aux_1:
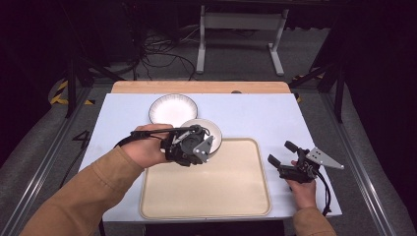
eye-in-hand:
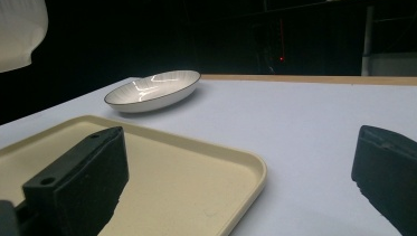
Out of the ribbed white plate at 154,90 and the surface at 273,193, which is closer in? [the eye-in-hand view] The surface at 273,193.
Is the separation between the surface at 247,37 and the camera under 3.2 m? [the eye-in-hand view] Yep.
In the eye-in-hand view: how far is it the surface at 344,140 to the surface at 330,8 1.101 m.
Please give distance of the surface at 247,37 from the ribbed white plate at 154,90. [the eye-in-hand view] 1.183 m.
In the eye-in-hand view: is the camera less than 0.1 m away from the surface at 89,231 Yep.
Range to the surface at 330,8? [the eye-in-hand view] 1.096 m.
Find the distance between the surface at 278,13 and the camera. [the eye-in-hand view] 1.280 m.
